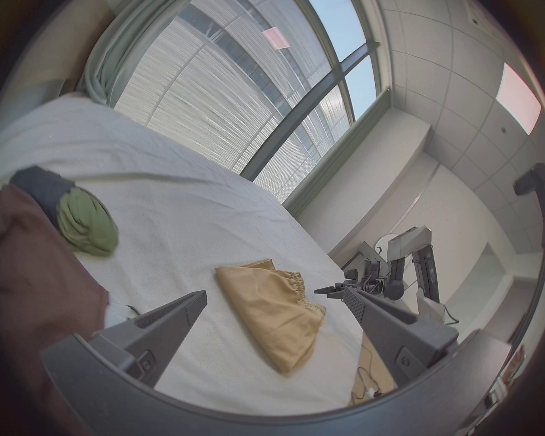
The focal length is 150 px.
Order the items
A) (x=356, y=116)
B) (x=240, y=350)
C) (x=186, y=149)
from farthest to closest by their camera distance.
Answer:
(x=356, y=116)
(x=186, y=149)
(x=240, y=350)

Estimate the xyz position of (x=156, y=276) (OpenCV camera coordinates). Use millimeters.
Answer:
(-196, 99, 199)

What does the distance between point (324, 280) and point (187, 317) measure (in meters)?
0.73

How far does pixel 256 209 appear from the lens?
861 mm

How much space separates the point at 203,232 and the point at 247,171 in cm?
124.1

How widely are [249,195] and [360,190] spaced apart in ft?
5.59

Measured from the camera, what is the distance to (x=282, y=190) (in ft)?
6.75

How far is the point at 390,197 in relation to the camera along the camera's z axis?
2.19m

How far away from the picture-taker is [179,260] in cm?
25.9

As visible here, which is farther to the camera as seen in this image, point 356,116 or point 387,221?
point 387,221

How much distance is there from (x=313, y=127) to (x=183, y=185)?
1.66 meters

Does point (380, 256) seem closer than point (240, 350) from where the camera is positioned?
No

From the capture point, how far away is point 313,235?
216.7 centimetres

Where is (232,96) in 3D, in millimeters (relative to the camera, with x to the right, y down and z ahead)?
(-315, -962, 941)

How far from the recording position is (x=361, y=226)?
218.9 cm

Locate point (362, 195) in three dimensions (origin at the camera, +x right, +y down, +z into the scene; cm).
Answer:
(129.7, -32.4, 188.7)

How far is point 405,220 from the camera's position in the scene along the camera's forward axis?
2.03 m

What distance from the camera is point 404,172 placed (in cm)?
180.3

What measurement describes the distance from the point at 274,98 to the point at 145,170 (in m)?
1.30

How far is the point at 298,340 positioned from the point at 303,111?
169.1cm

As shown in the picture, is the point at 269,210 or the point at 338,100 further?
the point at 338,100

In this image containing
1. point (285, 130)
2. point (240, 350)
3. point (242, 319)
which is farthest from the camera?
point (285, 130)

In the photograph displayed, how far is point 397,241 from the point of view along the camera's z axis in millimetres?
365
